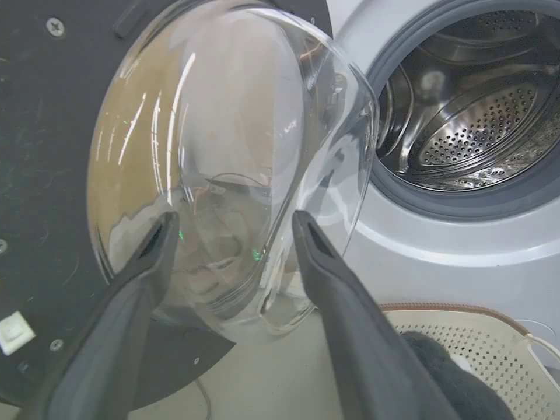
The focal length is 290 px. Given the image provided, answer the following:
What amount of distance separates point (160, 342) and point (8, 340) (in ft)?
0.414

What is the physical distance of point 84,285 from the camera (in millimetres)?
166

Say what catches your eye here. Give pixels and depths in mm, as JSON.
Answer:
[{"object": "bowl", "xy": [231, 145], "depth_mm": 184}]

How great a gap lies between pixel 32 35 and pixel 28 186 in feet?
0.234

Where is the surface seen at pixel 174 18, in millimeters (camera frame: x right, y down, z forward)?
(-65, -120, 167)

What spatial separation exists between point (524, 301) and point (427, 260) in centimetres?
17.6

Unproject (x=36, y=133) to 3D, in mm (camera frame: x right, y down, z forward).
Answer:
(-118, -37, 122)

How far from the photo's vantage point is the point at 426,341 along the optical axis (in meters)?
0.560

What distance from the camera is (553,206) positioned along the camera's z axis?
46.7cm

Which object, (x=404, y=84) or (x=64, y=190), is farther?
(x=404, y=84)

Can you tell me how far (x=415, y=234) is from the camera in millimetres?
547

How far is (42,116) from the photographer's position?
12.3cm

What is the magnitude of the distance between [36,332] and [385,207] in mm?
516

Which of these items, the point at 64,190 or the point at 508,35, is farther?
the point at 508,35

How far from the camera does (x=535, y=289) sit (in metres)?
0.521

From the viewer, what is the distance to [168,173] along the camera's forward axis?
0.544 ft

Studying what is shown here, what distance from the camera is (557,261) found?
0.487m

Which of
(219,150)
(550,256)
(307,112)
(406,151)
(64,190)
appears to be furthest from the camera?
(406,151)
